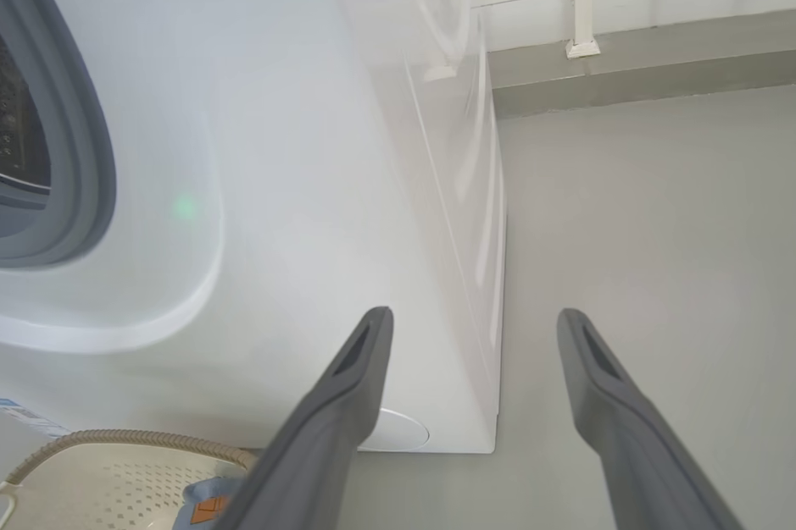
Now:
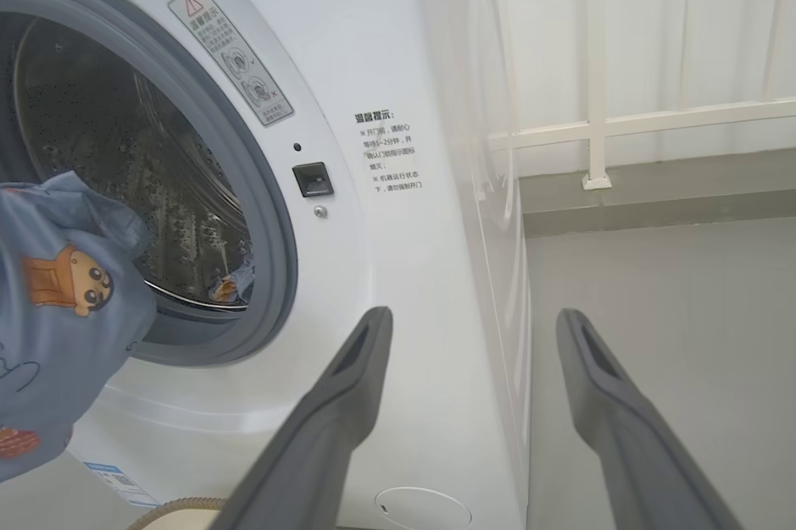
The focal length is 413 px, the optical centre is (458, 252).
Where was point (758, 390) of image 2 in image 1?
[764, 275]
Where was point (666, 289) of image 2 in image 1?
[659, 170]
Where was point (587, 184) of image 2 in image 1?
[571, 51]
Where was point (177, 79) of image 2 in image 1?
out of view
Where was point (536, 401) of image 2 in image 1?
[509, 299]
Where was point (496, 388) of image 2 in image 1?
[438, 274]
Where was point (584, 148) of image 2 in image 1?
[568, 5]
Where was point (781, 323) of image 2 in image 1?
[790, 202]
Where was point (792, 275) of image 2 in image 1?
out of view
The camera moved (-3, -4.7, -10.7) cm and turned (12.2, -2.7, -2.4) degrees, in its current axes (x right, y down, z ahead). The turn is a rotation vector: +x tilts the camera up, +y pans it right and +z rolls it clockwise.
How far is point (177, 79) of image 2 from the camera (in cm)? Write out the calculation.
Same point in image 1: out of view, so can't triangulate
Depth ≈ 23.0 cm
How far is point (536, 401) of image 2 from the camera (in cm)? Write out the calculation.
Same point in image 1: (509, 299)
Lens distortion: small
Corrected for the turn = (509, 299) rotated by (-12.2, 2.7, 2.4) degrees = (528, 395)
Parallax in x = 528 - 536 = -8 px, too small to triangulate
Depth ≈ 59.1 cm
